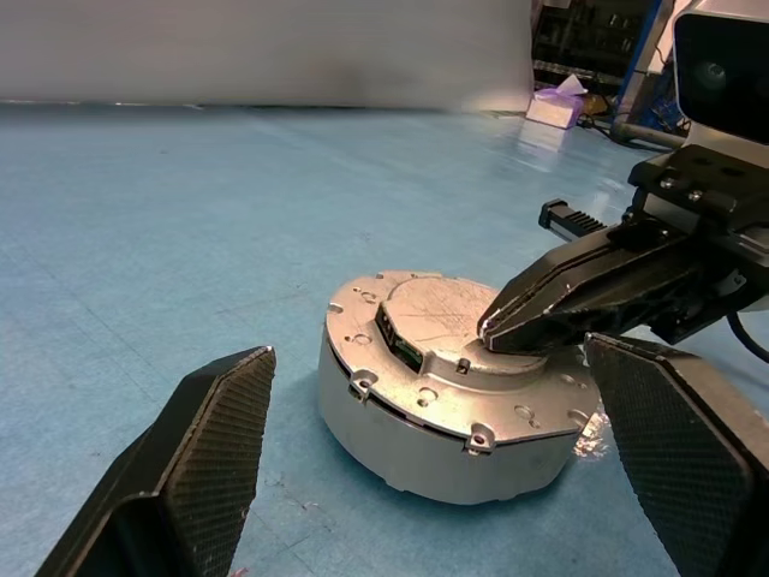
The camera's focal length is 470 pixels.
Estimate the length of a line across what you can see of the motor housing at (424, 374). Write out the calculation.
Actual span ~ 9.1 cm
Endpoints: (328, 303), (559, 473)
Span in the image = sqrt((559 - 328)**2 + (473 - 303)**2) = 287 px
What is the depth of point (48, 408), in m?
0.150
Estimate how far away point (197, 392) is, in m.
0.078
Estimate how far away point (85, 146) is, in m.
0.371
